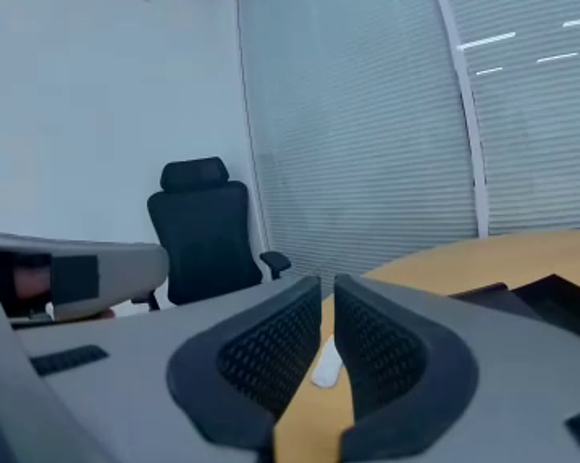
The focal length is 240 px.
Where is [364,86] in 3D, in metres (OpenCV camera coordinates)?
(0.269, -0.529, 0.761)

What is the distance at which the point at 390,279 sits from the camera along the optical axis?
0.567m

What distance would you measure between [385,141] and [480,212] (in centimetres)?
40.8

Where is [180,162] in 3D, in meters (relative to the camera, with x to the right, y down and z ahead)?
(-0.570, -0.328, 1.184)

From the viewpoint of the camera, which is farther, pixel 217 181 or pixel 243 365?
pixel 217 181

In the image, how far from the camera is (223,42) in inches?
46.48

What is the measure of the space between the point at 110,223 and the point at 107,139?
393 millimetres

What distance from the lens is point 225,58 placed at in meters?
1.206

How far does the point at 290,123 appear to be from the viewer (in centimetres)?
105.3

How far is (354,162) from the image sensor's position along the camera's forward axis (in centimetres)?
89.7

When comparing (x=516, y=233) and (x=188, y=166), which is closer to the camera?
(x=516, y=233)

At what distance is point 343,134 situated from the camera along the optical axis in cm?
89.0

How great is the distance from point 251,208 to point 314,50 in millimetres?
876

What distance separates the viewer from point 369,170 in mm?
867

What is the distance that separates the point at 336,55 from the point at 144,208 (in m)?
1.148

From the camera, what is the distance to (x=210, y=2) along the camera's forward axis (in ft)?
3.763

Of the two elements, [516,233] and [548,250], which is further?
[516,233]

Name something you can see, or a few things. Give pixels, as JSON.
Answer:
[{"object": "black box", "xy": [579, 315]}]
